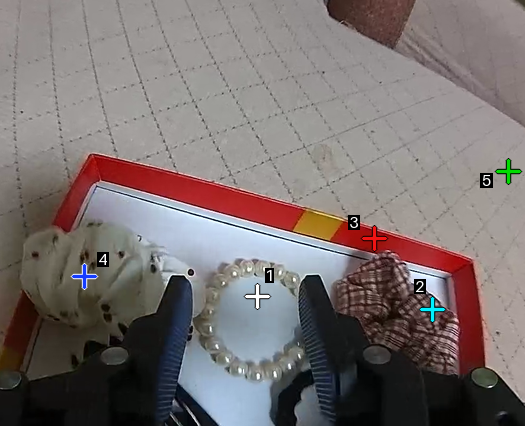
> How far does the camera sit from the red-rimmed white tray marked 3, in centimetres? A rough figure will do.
22 cm
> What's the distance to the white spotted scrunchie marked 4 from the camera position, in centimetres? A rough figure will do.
13 cm
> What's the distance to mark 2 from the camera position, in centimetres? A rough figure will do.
19 cm
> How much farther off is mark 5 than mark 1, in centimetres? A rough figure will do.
15 cm
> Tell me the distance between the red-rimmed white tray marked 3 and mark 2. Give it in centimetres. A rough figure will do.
6 cm
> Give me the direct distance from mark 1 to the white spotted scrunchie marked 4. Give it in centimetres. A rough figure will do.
10 cm
